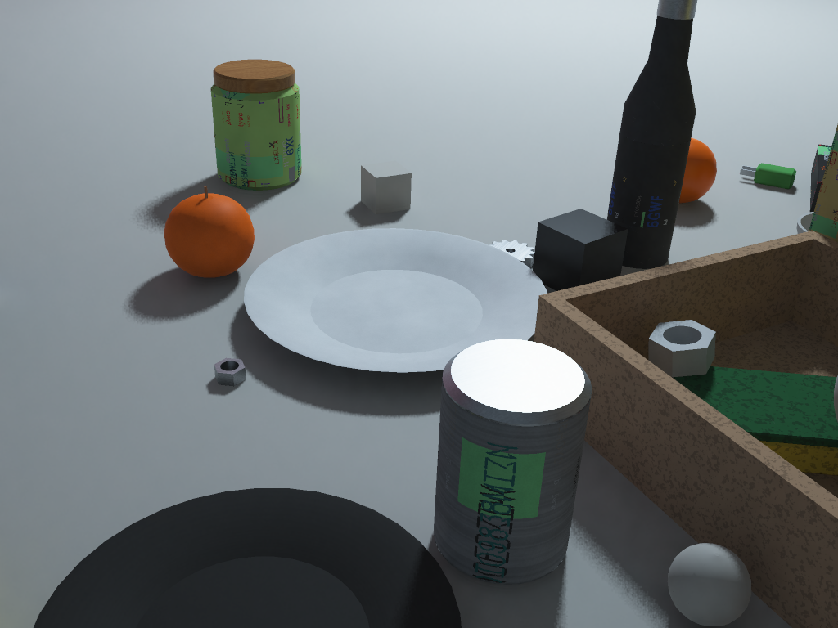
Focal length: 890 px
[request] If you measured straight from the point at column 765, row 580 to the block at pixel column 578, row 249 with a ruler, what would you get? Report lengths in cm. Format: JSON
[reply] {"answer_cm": 33.0}
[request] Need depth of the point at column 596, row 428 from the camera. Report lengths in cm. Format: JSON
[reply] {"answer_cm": 56.3}
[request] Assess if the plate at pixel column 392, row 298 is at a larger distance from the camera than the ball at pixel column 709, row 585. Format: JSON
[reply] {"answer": true}
